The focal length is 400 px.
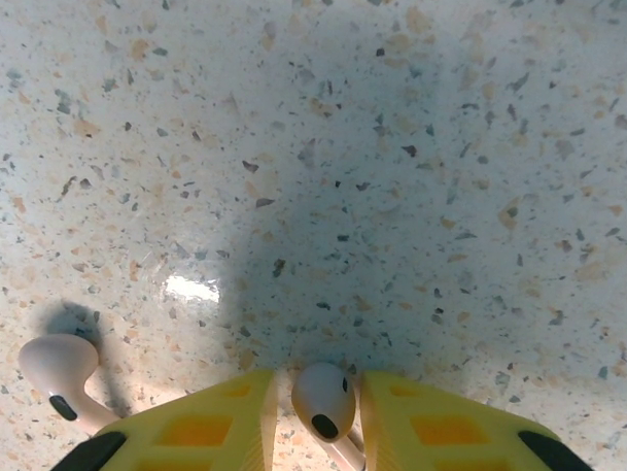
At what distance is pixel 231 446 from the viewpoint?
0.196 ft

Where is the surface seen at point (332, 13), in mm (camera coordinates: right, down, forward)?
(3, -39, 71)

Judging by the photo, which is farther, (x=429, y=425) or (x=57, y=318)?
(x=57, y=318)

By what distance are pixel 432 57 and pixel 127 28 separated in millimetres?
56

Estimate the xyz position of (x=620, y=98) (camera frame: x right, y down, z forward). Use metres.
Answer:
(0.054, -0.024, 0.070)

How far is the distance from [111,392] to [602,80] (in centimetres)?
12.5

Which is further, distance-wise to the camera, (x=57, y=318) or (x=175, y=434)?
(x=57, y=318)

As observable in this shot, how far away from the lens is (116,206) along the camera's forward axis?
0.280 ft

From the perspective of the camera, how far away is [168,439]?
0.07 m

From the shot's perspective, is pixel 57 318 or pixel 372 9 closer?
pixel 372 9

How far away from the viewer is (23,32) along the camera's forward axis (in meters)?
0.08

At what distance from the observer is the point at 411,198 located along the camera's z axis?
79 millimetres

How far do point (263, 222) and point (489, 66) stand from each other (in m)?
0.05

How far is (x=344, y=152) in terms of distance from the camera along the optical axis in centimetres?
7.7

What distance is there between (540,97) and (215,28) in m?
0.06

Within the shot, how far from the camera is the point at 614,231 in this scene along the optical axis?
7.7 cm

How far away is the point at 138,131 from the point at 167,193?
0.043 ft

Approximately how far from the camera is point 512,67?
7.0 centimetres

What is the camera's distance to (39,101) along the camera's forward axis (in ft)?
0.26

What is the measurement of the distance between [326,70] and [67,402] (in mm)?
87

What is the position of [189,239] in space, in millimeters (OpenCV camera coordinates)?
(-26, 1, 86)
